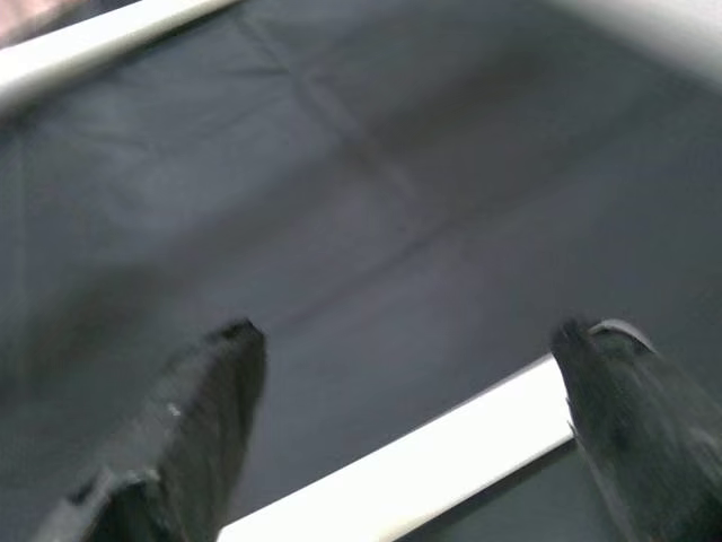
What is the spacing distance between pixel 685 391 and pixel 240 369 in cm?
7.4

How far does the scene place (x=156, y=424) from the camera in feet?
0.215

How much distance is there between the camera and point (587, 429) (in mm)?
86

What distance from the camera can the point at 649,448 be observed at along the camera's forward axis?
0.069 m

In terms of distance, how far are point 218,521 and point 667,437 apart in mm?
69

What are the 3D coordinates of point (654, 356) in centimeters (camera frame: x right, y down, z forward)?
(5.0, 1.6, 7.9)

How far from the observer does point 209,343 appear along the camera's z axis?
3.48 inches

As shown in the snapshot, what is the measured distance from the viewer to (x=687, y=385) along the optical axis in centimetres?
7.0

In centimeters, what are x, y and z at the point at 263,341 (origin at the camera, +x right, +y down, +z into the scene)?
(-2.3, 1.7, 10.3)

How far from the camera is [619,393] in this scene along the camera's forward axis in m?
0.074

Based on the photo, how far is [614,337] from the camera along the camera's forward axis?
0.283 ft

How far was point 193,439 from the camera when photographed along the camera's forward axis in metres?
0.068

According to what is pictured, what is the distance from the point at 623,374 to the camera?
0.075m

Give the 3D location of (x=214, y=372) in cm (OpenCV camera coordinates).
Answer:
(-2.6, 1.8, 7.8)

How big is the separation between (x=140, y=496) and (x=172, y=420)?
11 millimetres
